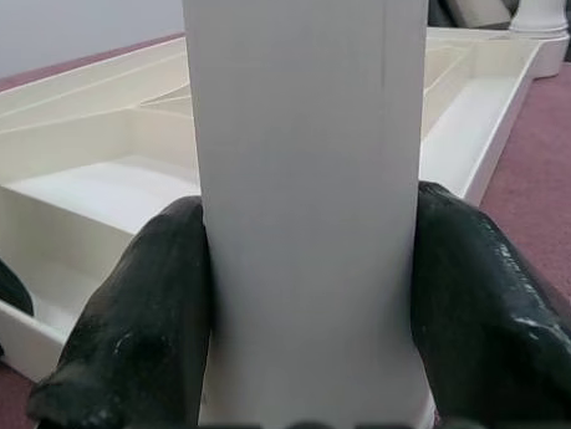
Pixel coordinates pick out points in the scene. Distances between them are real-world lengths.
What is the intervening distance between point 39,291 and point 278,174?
0.165m

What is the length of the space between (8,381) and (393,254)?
0.140m

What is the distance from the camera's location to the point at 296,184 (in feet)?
0.238

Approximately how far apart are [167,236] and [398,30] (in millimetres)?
45

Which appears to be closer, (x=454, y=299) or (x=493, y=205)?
(x=454, y=299)

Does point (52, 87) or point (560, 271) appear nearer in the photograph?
point (560, 271)

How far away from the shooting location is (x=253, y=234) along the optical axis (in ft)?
0.253

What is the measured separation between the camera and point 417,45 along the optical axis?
7.2cm

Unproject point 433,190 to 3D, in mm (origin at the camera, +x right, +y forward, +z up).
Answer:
(26, 90, 4)

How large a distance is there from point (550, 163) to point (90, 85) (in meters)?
0.292

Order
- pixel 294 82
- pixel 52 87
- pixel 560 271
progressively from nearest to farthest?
pixel 294 82 → pixel 560 271 → pixel 52 87

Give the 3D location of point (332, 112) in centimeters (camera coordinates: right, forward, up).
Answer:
(0.7, 6.9, 1.4)

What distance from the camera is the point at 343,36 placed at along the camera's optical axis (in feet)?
0.219

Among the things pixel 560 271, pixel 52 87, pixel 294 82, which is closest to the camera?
pixel 294 82

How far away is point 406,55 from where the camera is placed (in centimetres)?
7.1

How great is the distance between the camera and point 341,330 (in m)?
0.081

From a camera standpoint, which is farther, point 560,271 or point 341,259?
point 560,271

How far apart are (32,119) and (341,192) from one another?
274 millimetres

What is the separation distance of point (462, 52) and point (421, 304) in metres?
0.387

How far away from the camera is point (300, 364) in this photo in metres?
0.085

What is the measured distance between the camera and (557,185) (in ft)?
0.864

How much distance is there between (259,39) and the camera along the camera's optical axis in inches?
2.65

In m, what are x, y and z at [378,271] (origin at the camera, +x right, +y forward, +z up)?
(0.014, 0.079, -0.009)
